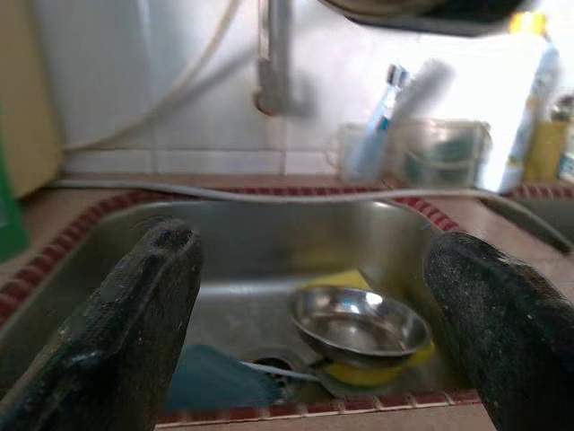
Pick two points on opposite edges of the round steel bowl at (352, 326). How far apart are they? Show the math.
Actual span ≈ 13.5 cm
Edges: (292, 315), (429, 341)
Span in pixels = sqrt((429 - 292)^2 + (341 - 315)^2) = 139 px
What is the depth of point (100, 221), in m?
0.405
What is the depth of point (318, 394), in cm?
38.6
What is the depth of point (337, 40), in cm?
50.0
